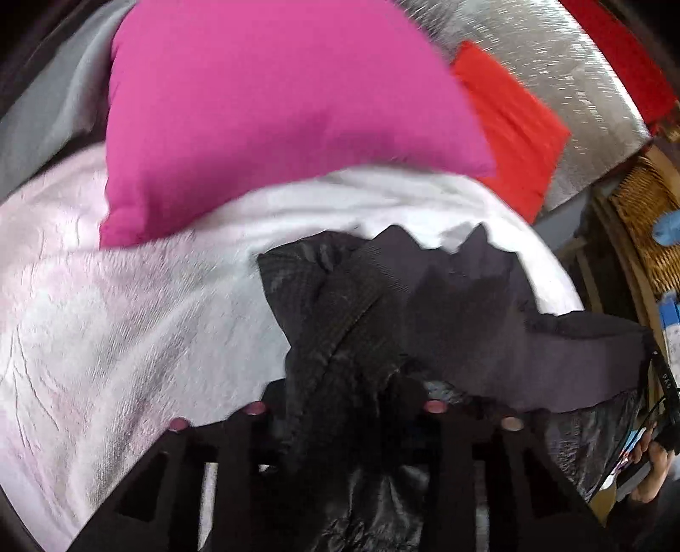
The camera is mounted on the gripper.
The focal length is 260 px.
Out of point (519,170) and point (301,431), which is closer in? Reply in plain English.
Point (301,431) is nearer the lens.
Is point (206,319) or point (196,397) the nearer one? Reply in plain English.
It looks like point (196,397) is nearer.
How far is point (177,339) from me, looking through this camera? (Unit: cm) Reply in plain English.
14.1 cm.
how far point (139,257) from point (196,397)
(Unit: cm) Reply in plain English.
It's about 10.7 cm.
Find the distance between point (301,431) and point (177,339). (Unit: cm) Reply in plain English.
approx 10.8 cm
Which is farther from the spot the photo was taken from, point (139,257) or point (327,432)? Reply in plain English.
Point (139,257) is further away.
How far does point (206,319) sit from point (327,432)? (Unit: cm) Reply in plain English.
I'd say 11.3 cm.
